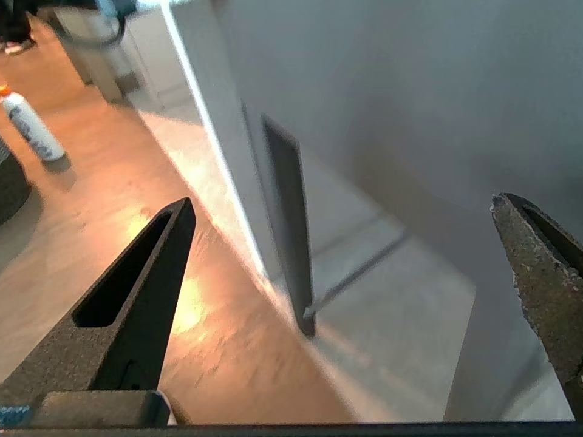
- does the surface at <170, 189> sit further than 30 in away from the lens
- yes
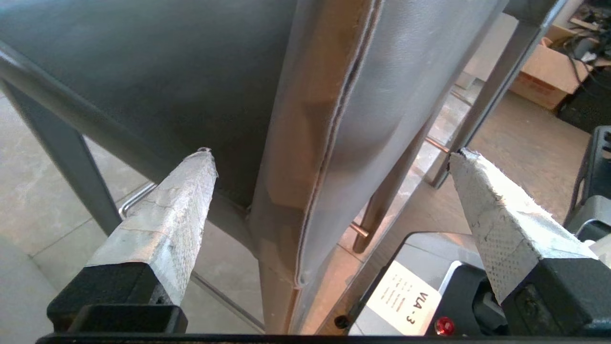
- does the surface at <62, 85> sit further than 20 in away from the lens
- no
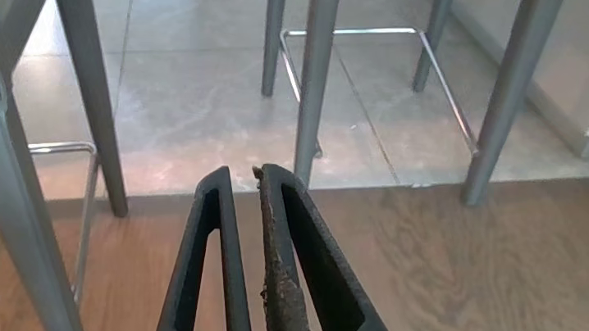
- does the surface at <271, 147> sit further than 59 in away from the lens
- no
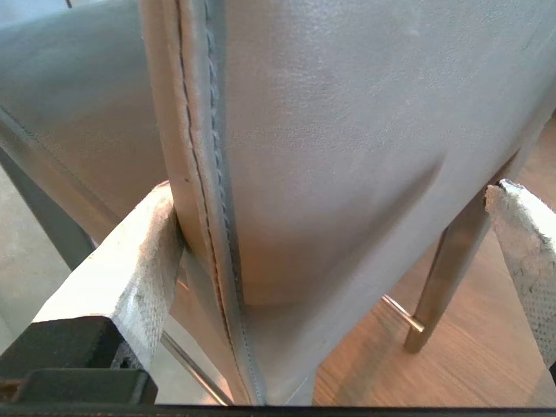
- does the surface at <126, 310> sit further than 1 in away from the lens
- yes
